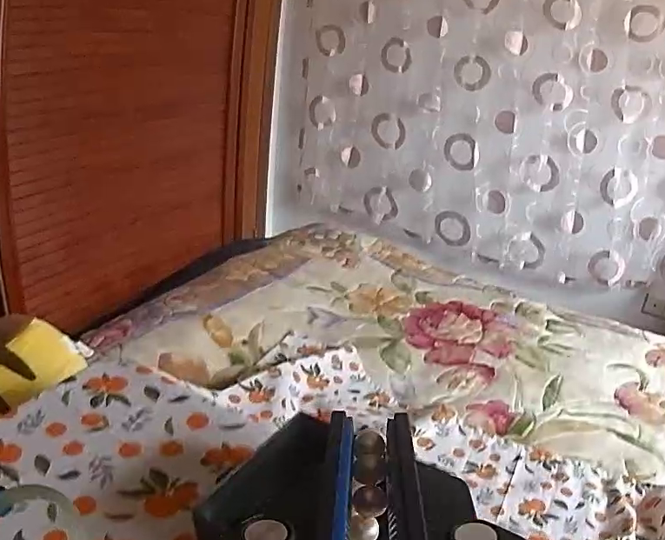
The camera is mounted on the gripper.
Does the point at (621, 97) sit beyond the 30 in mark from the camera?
yes
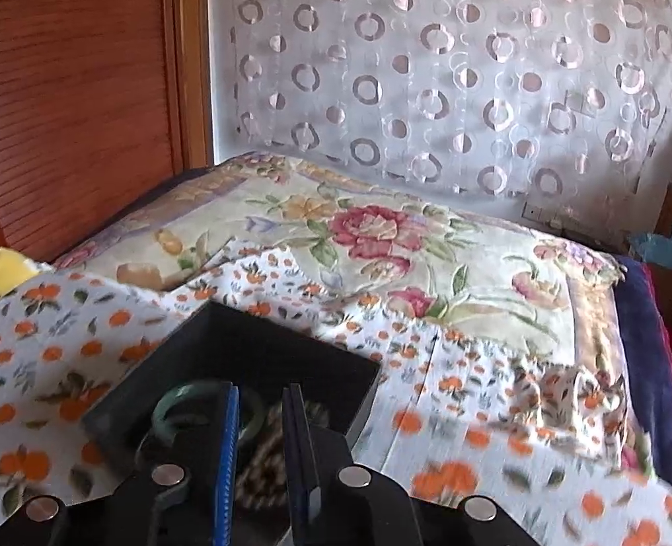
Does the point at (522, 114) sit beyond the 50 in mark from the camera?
yes
